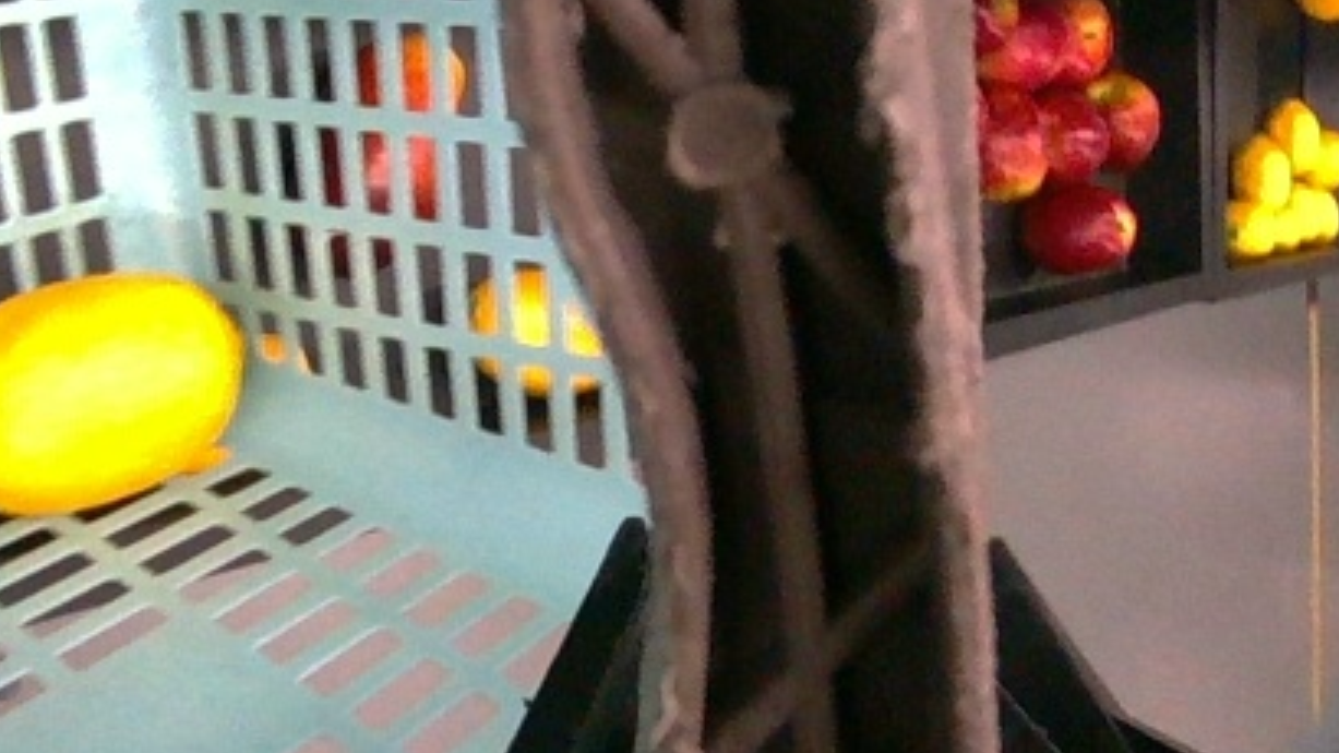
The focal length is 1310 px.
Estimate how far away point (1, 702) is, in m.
0.282
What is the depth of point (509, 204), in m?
0.298
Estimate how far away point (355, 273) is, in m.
0.337
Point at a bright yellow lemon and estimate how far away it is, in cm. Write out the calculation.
Position in the image: (83, 397)
Opposite edges: (61, 284), (104, 502)
Apparent size = √((104 - 61)² + (502 - 284)²) = 222 px
Actual size ≈ 5.4 cm
Depth = focal length × actual size / apparent size = 1310 × 5.4 / 222 = 31.9 cm
